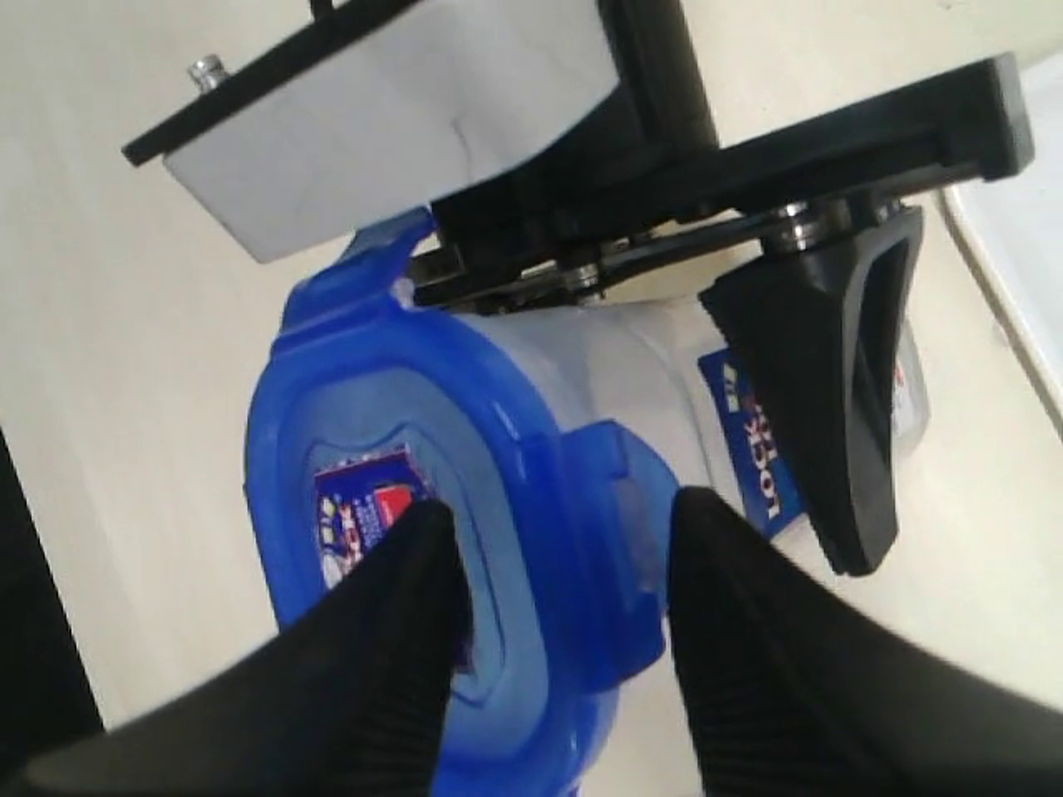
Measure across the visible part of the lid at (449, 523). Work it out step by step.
Actual size ≈ 7.9 cm
Edges: (276, 341), (615, 697)
Size in pixels = √((615 - 276)² + (697 - 341)²) = 492 px
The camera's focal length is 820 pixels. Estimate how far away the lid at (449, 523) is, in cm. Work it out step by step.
Depth = focal length · actual size / size in pixels = 820 · 7.9 / 492 = 13.2 cm
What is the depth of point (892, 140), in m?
0.109
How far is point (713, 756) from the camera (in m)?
0.098
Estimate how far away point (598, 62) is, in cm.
10.2
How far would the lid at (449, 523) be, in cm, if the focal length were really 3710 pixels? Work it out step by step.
Depth = focal length · actual size / size in pixels = 3710 · 7.9 / 492 = 59.6 cm
